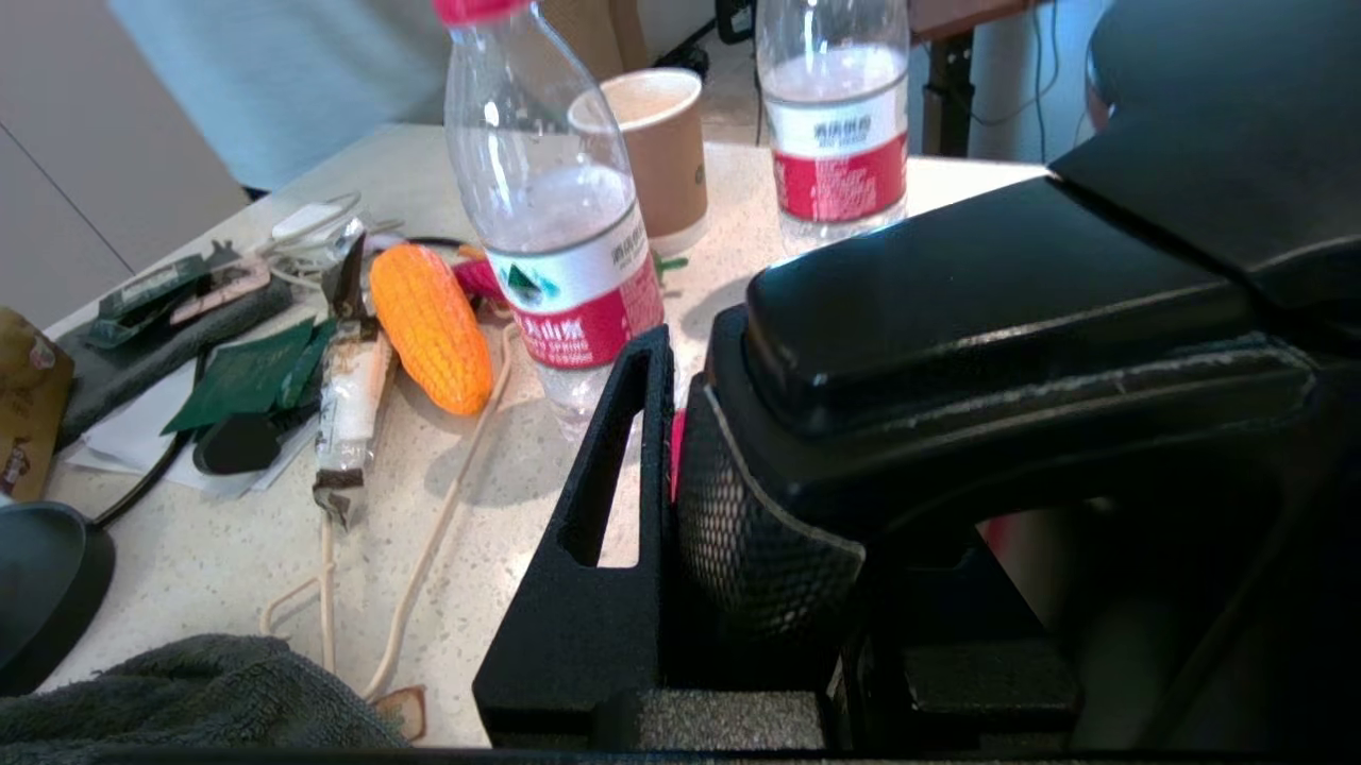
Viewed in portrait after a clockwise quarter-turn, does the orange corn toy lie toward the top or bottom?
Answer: top
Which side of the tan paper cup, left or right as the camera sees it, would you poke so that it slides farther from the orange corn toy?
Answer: left
